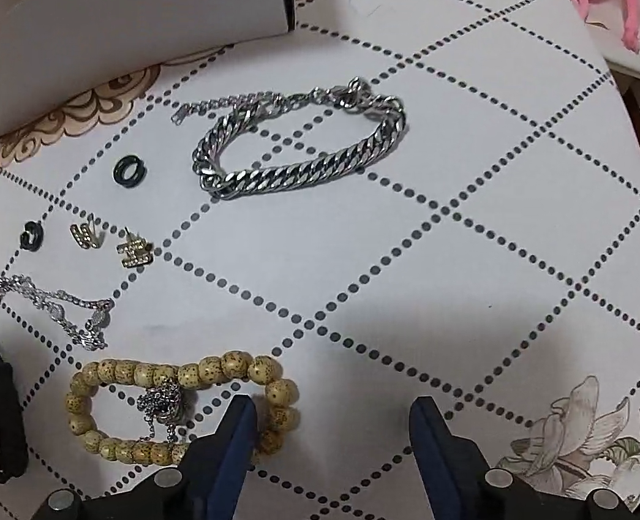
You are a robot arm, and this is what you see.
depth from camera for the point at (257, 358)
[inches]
4.9 inches.
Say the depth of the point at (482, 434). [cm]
11.8 centimetres.
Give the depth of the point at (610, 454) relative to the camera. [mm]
112 millimetres.
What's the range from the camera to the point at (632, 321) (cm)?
12.0 centimetres.
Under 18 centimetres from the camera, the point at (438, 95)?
Yes.
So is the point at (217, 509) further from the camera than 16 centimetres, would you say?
No.
